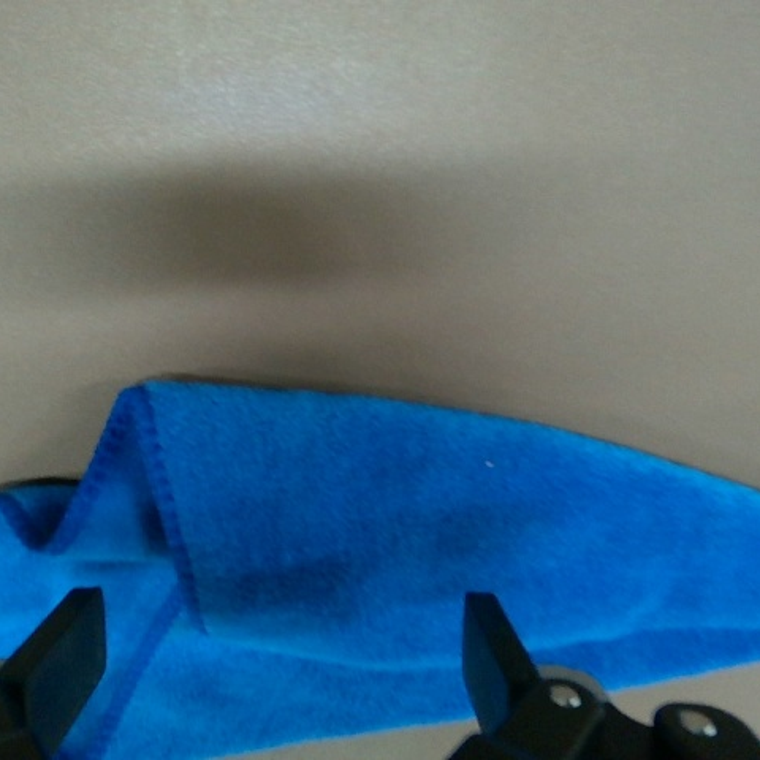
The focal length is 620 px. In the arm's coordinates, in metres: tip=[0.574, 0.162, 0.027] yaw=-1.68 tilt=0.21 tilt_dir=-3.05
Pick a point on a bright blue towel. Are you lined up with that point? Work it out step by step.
Bright blue towel: pixel (285, 545)
Spot straight below the gripper: (290, 575)
Gap right in the picture ≈ -0.001 m
Gap up in the picture ≈ 0.009 m
Picture right, in the arm's axes = (cos(yaw), sin(yaw)) = (cos(-1.68), sin(-1.68)) = (-0.109, -0.994)
Picture up, in the arm's axes = (-sin(yaw), cos(yaw)) = (0.994, -0.109)
Move = gap right × picture right + gap up × picture up = -0.001 × (-0.109, -0.994) + 0.009 × (0.994, -0.109) = (0.009, 0.000) m
Target = tip + move = (0.574, 0.162) + (0.009, 0.000) = (0.583, 0.162) m
Distance to move = √(0.009² + 0.000²) = 0.009 m
Lined up (within 0.02 m)? 0.009 < 0.02, so yes
